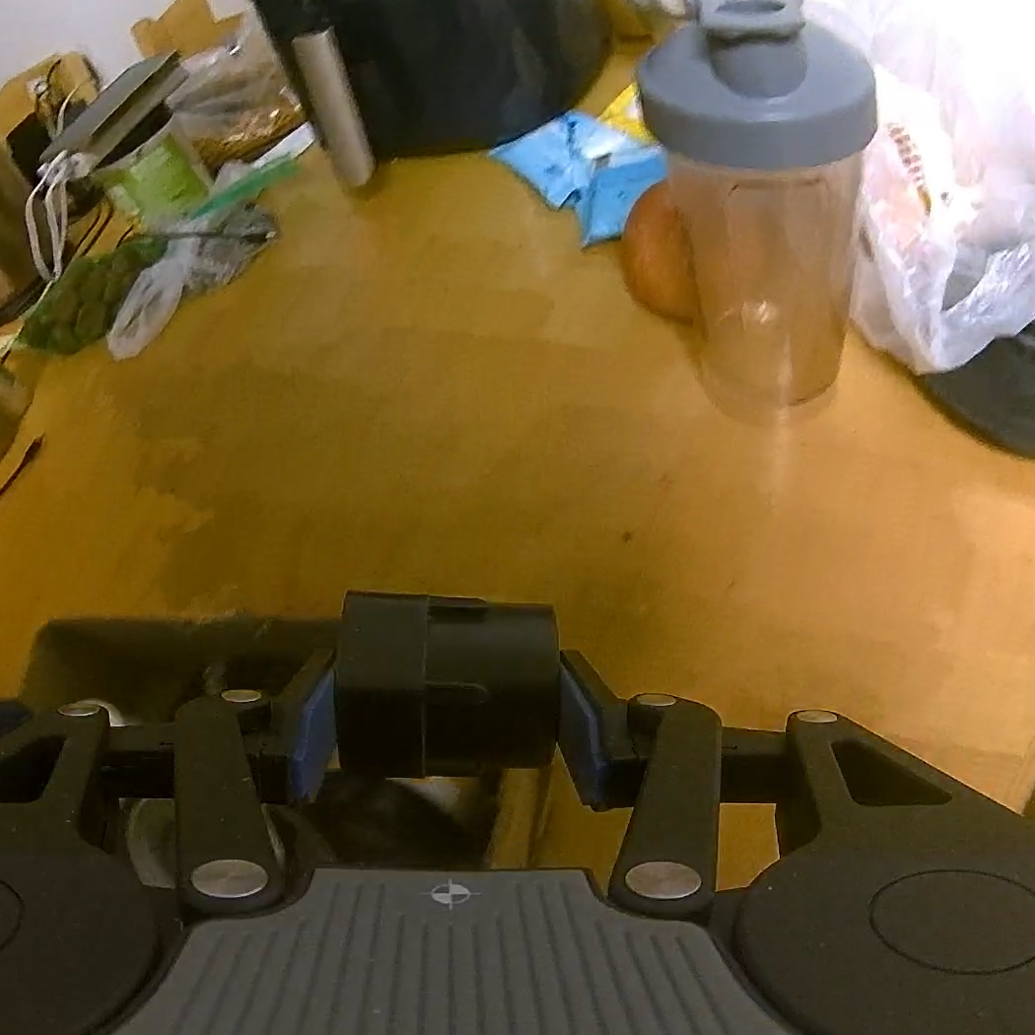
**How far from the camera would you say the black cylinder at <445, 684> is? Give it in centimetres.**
About 11.5 cm from the camera.

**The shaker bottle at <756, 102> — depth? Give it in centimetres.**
Roughly 19.7 cm.

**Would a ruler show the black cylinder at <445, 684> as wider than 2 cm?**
yes

